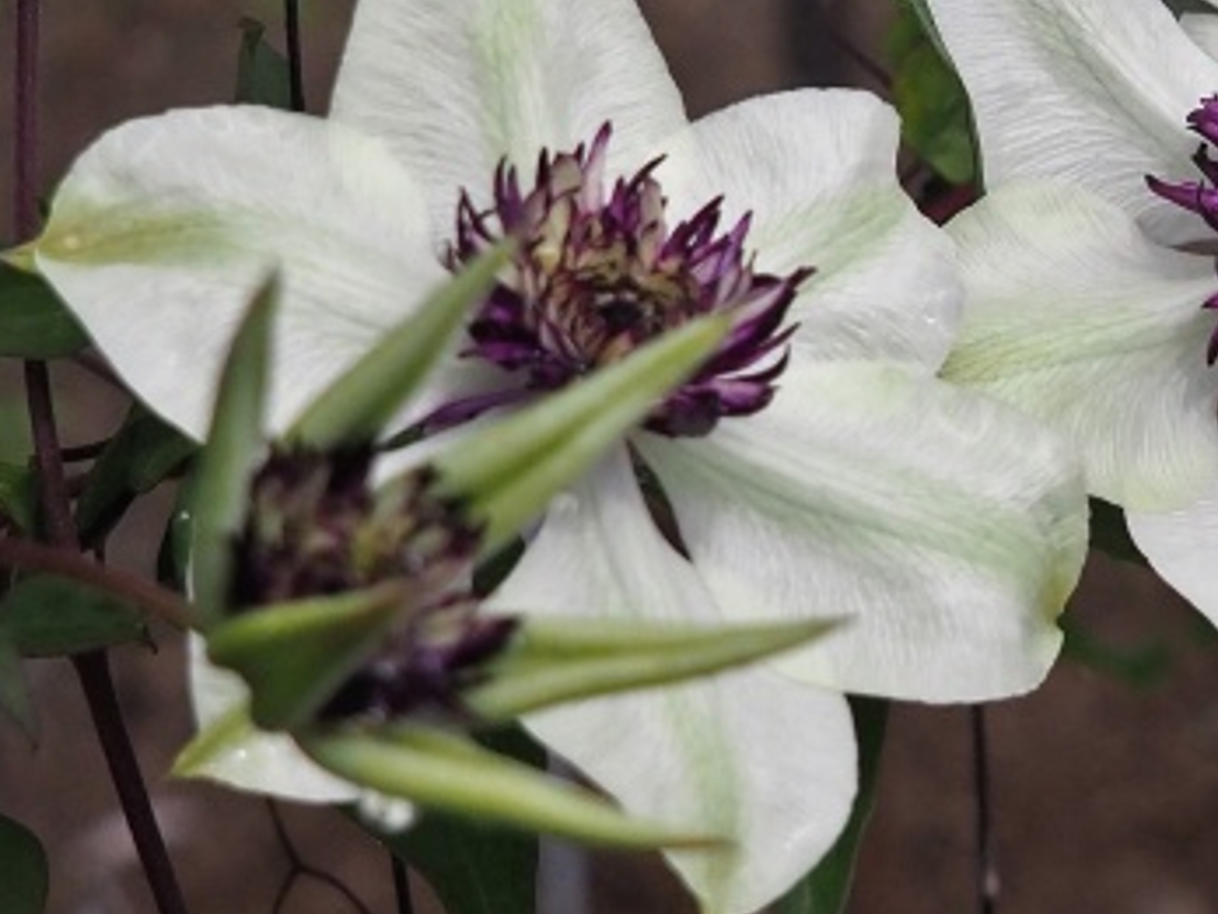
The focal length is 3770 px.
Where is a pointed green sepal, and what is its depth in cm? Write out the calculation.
Pixel: (481, 786)
Opposite edges: (299, 737), (715, 845)
Span in the image = sqrt((715 - 299)^2 + (845 - 737)^2) = 430 px
Physical span: about 2.7 cm
Distance from the camera = focal length * physical span / span in the image = 3770 * 2.7 / 430 = 23.7 cm
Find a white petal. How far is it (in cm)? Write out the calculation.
Pixel: (691, 726)
Opposite edges: (554, 506), (796, 880)
Span in the image = sqrt((796 - 554)^2 + (880 - 506)^2) = 445 px
Physical span: about 3.4 cm
Distance from the camera = focal length * physical span / span in the image = 3770 * 3.4 / 445 = 28.8 cm
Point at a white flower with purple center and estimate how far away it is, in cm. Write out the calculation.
Pixel: (596, 281)
Opposite edges: (176, 113), (1016, 691)
Span in the image = sqrt((1016 - 176)^2 + (691 - 113)^2) = 1020 px
Physical span: about 8.1 cm
Distance from the camera = focal length * physical span / span in the image = 3770 * 8.1 / 1020 = 29.9 cm
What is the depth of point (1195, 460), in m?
0.32
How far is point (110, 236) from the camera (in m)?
0.28
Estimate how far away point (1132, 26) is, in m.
0.33
